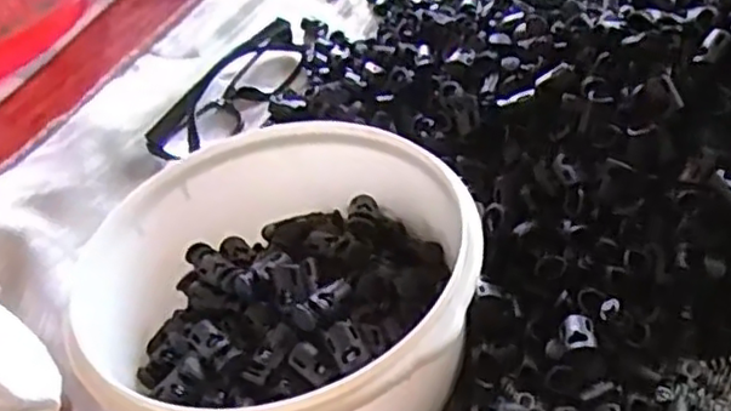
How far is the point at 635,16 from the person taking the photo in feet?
1.20

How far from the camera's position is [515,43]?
15.70 inches

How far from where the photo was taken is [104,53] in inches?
24.22

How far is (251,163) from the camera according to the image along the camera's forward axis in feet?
1.24

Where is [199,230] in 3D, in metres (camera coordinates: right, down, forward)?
(-0.080, 0.012, 0.379)

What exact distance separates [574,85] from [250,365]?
19.2 cm

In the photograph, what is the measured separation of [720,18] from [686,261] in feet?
0.39

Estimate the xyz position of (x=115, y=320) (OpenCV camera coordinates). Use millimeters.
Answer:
(-109, 50, 345)

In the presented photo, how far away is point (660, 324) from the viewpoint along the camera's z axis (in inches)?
11.87

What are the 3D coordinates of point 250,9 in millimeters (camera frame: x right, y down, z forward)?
(-87, -150, 597)

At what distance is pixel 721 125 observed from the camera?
0.32 meters

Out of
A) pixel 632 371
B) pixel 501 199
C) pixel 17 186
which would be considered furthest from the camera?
pixel 17 186

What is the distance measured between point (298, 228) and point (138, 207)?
2.85 inches

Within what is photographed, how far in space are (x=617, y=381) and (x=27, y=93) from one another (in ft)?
1.57

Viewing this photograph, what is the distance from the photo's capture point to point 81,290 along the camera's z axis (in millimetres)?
330

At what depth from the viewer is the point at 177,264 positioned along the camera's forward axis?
1.227 ft

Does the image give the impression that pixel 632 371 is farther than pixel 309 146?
No

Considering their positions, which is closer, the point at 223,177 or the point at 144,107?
the point at 223,177

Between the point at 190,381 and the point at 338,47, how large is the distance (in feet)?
0.92

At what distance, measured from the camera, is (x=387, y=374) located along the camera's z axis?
0.26m

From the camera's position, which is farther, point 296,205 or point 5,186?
point 5,186

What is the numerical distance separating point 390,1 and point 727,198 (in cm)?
32.8

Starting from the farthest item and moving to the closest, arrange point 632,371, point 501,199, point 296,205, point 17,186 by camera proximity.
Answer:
point 17,186 > point 296,205 > point 501,199 > point 632,371
